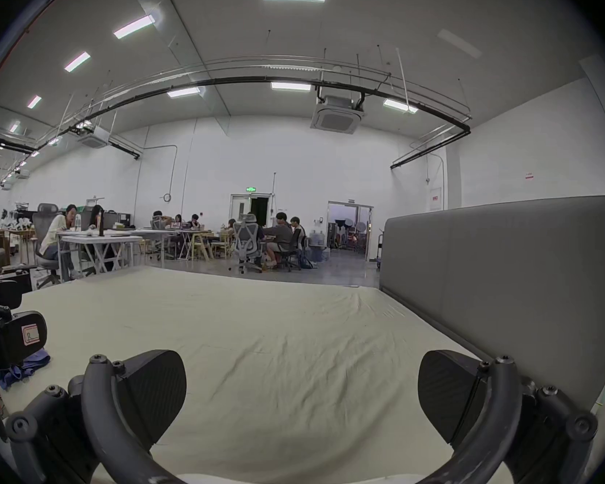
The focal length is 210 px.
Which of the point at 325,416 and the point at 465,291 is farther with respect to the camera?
the point at 465,291

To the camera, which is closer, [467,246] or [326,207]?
[467,246]

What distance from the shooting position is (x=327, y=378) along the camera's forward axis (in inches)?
17.31

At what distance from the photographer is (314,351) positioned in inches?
22.64

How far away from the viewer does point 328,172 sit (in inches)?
286.28

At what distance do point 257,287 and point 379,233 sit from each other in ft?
22.99

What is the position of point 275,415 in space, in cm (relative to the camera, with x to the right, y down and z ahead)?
(-5.3, 33.6, 30.4)

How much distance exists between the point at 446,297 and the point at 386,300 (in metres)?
0.46

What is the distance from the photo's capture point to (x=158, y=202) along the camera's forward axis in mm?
6846

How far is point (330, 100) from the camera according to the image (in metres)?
3.47

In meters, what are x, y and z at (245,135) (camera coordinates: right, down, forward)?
(-2.127, -4.061, 6.994)

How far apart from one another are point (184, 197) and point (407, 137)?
30.414 ft

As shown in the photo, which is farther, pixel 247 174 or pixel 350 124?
pixel 247 174

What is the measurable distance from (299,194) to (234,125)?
3.80m

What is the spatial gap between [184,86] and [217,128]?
4.03 metres

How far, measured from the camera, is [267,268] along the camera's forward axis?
455.3cm

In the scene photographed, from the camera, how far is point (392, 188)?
741.8cm

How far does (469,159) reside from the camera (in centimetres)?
535.1

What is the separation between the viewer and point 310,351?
0.57 meters

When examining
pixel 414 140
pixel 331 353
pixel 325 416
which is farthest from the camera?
pixel 414 140

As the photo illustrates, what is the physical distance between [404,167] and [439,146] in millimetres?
2869

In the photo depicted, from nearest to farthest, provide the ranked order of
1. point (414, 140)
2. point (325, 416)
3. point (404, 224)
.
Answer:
point (325, 416)
point (404, 224)
point (414, 140)

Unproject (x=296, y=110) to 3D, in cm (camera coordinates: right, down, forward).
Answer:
(-21.8, -482.8, 661.8)
